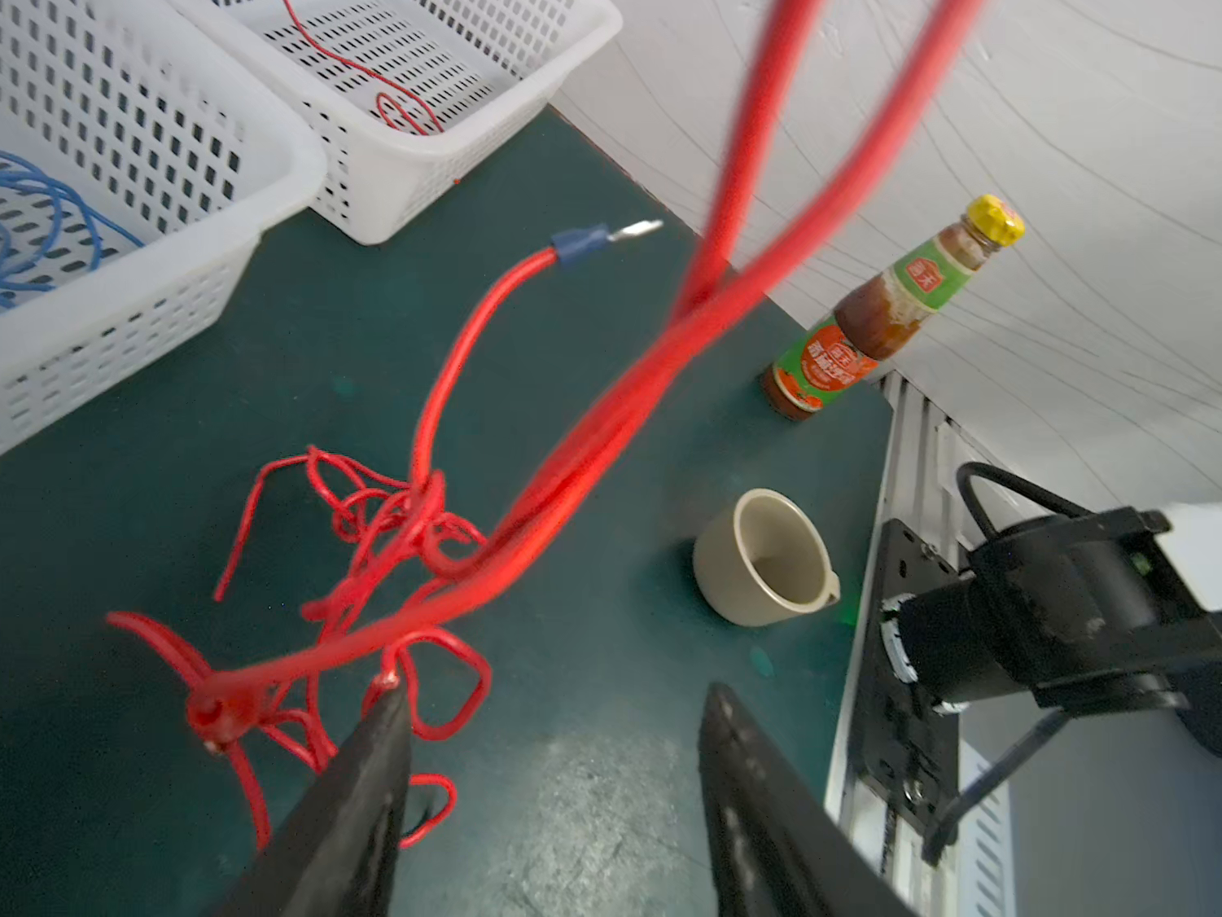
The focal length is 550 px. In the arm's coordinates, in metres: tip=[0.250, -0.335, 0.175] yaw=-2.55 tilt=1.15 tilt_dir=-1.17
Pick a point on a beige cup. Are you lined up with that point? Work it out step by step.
Beige cup: at (750, 593)
Where the gripper would land, going straight down: (373, 798)
Error right in the picture: about 0.173 m
Error up in the picture: about 0.086 m
Picture right, in the arm's axes = (cos(yaw), sin(yaw)) = (cos(-2.55), sin(-2.55)) = (-0.830, -0.558)
Picture up, in the arm's axes = (-sin(yaw), cos(yaw)) = (0.558, -0.830)
Move = error right * picture right + error up * picture up = 0.173 * (-0.830, -0.558) + 0.086 * (0.558, -0.830) = (-0.096, -0.168) m
Goal = tip + move = (0.250, -0.335) + (-0.096, -0.168) = (0.154, -0.503) m
Length of the move = sqrt((-0.096)^2 + (-0.168)^2) = 0.193 m
Lined up (within 0.02 m)? 0.193 >= 0.02, so no
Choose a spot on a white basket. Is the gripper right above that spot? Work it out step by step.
White basket: at (11, 46)
Where the gripper would land, going straight down: (373, 798)
Error right in the picture: about -0.233 m
Error up in the picture: about 0.273 m
Picture right, in the arm's axes = (cos(yaw), sin(yaw)) = (cos(-2.55), sin(-2.55)) = (-0.830, -0.558)
Picture up, in the arm's axes = (-sin(yaw), cos(yaw)) = (0.558, -0.830)
Move = error right * picture right + error up * picture up = -0.233 * (-0.830, -0.558) + 0.273 * (0.558, -0.830) = (0.346, -0.097) m
Goal = tip + move = (0.250, -0.335) + (0.346, -0.097) = (0.596, -0.432) m
Length of the move = sqrt(0.346^2 + (-0.097)^2) = 0.359 m
Lined up (within 0.02 m)? 0.359 >= 0.02, so no
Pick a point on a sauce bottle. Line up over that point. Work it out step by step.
Sauce bottle: at (880, 314)
Where the gripper would land, going straight down: (373, 798)
Error right in the picture: about 0.279 m
Error up in the picture: about 0.263 m
Picture right, in the arm's axes = (cos(yaw), sin(yaw)) = (cos(-2.55), sin(-2.55)) = (-0.830, -0.558)
Picture up, in the arm's axes = (-sin(yaw), cos(yaw)) = (0.558, -0.830)
Move = error right * picture right + error up * picture up = 0.279 * (-0.830, -0.558) + 0.263 * (0.558, -0.830) = (-0.085, -0.374) m
Goal = tip + move = (0.250, -0.335) + (-0.085, -0.374) = (0.165, -0.709) m
Length of the move = sqrt((-0.085)^2 + (-0.374)^2) = 0.384 m
Lined up already (within 0.02 m)? 0.384 >= 0.02, so no
